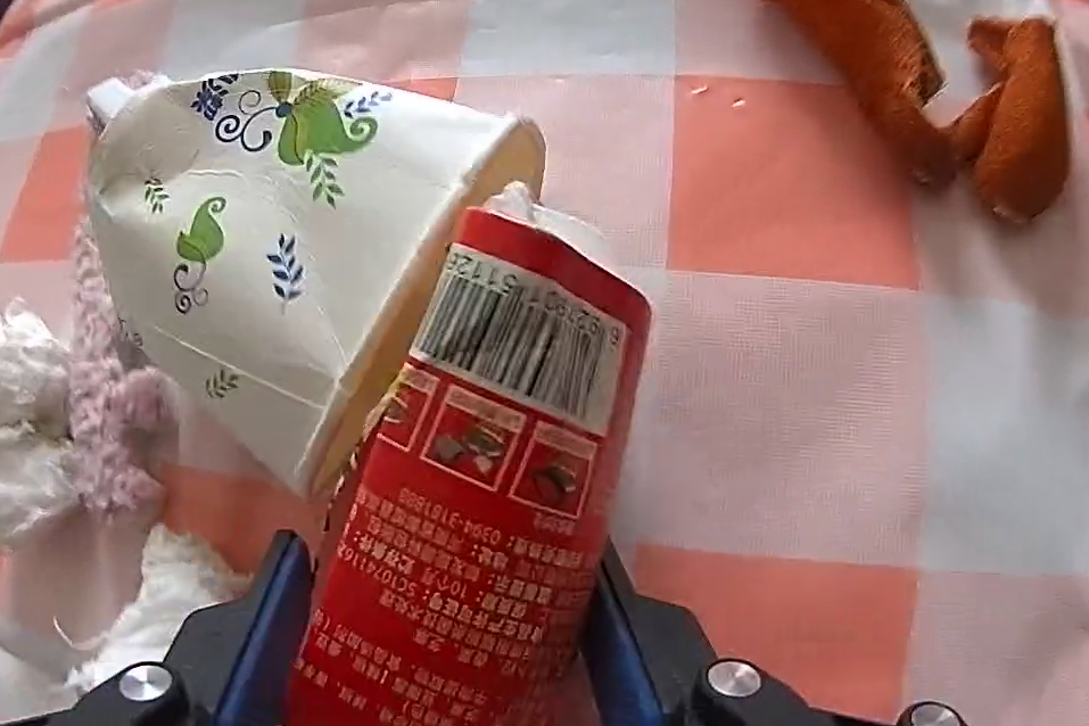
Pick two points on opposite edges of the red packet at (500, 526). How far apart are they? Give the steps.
True span ≈ 3.7 cm
Edge pixels: (347, 485), (601, 553)
Span in the image = sqrt((601 - 347)^2 + (553 - 485)^2) = 263 px
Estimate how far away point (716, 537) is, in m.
0.120
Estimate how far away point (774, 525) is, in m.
0.117
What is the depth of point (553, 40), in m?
0.167
